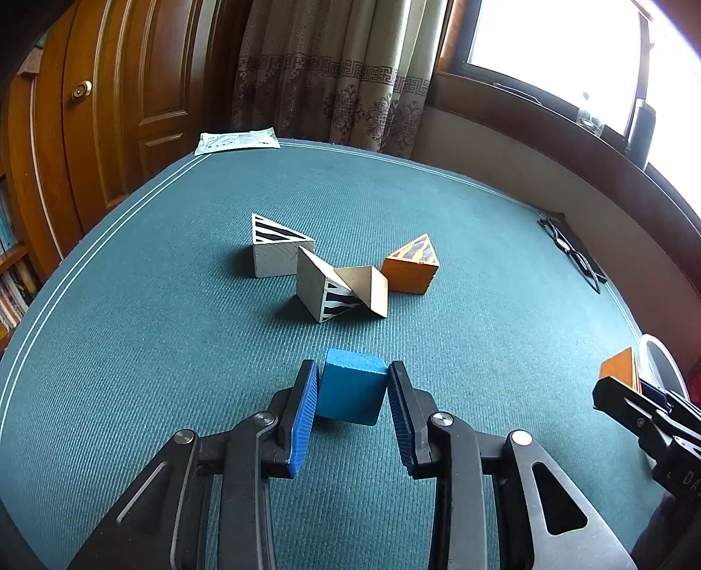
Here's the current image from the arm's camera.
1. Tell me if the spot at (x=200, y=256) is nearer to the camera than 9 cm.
No.
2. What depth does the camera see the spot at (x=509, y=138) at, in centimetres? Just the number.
47.3
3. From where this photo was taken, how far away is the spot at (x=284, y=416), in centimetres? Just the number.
7.9
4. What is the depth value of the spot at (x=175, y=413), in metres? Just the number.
0.107
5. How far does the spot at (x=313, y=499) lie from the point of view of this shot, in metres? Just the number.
0.095
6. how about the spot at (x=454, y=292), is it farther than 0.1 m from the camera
Yes.
